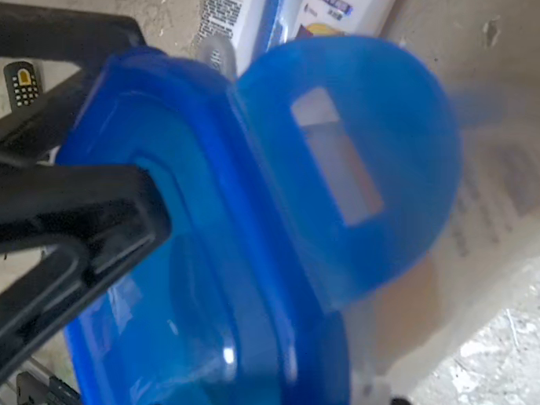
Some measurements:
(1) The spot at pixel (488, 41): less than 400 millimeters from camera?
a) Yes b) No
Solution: a
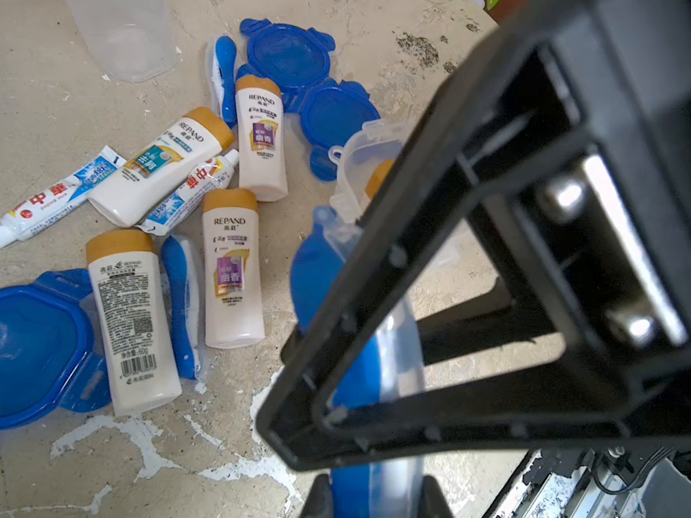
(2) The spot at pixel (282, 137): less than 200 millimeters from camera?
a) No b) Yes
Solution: a
